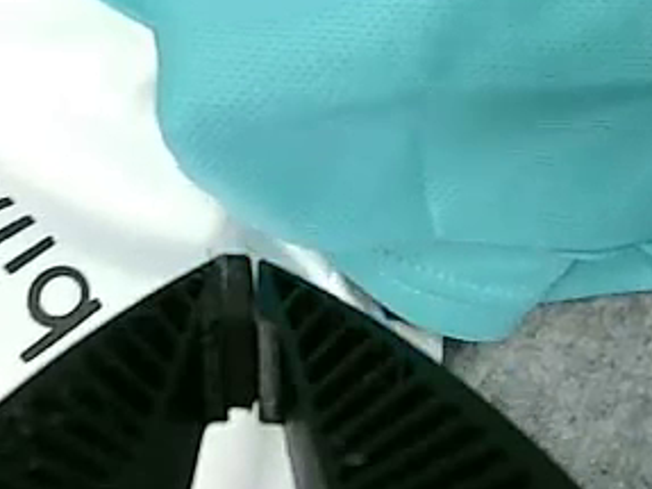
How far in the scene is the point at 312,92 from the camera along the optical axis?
0.174 metres

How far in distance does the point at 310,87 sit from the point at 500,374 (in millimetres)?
115

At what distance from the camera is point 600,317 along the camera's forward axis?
25.6 cm

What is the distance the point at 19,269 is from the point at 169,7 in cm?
6.2

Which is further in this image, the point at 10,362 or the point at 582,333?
the point at 582,333

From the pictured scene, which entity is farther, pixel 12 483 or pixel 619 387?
pixel 619 387

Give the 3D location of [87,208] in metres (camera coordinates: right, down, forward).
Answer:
(-0.050, -0.007, 0.215)

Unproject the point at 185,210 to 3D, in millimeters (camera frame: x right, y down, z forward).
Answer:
(-31, -7, 224)

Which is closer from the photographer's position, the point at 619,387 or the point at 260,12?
the point at 260,12

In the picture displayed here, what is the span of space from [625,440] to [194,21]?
0.521 ft

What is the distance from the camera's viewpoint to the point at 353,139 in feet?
0.601

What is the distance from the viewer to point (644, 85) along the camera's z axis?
0.184 metres

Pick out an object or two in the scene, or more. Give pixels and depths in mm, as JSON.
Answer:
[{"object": "teal shirt", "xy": [453, 39], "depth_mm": 175}]

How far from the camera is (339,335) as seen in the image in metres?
0.116

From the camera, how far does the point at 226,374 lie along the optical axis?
122 mm

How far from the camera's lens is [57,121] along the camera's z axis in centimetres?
21.1

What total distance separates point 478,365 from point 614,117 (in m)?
0.090

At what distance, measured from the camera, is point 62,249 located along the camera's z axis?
0.681 ft
